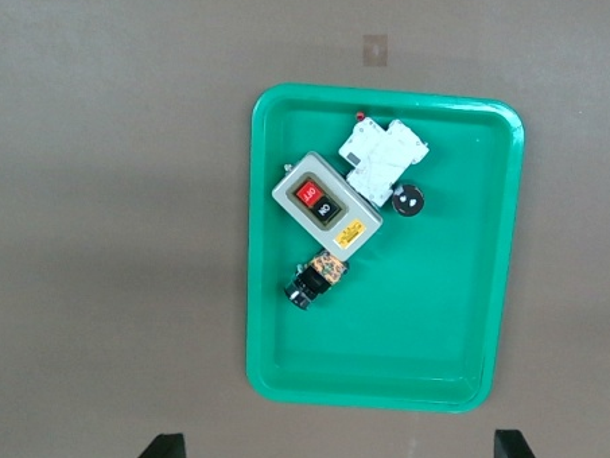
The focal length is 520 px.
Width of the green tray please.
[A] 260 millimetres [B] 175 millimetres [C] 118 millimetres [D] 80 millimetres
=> A
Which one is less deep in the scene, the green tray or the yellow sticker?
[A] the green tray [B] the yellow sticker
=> B
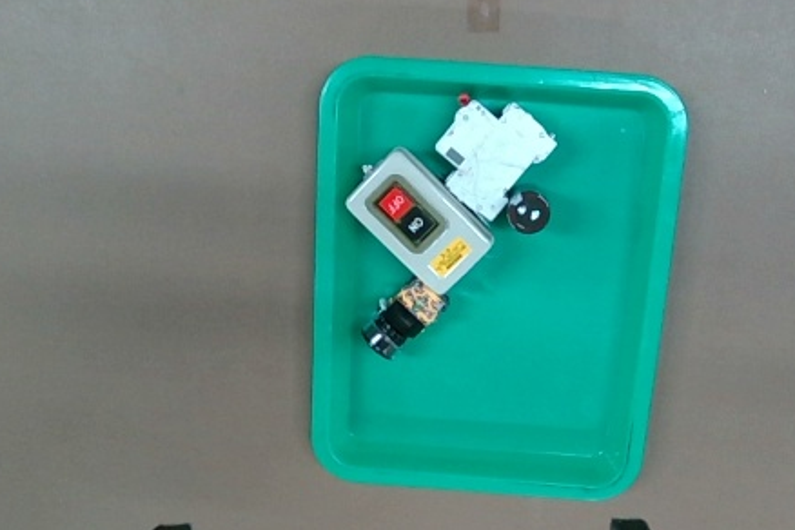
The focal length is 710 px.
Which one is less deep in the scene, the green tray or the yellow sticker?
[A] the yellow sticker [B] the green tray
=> A
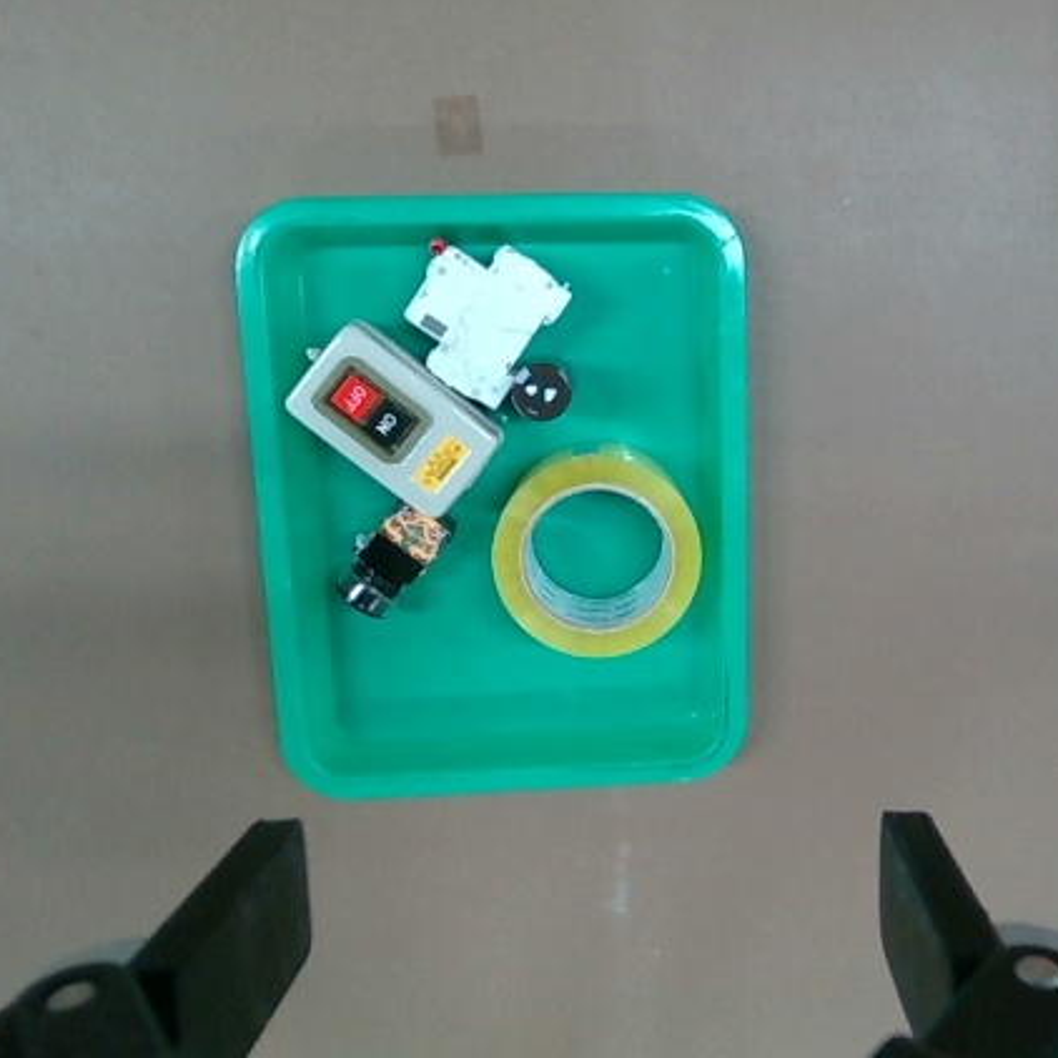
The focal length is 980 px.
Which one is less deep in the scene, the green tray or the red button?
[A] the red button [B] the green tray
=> A
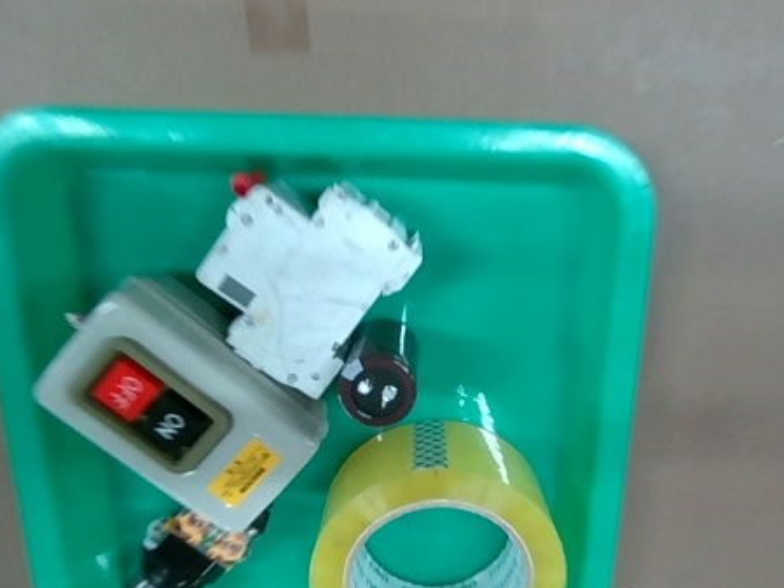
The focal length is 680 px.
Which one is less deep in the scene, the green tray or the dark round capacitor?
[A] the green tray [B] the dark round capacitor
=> B
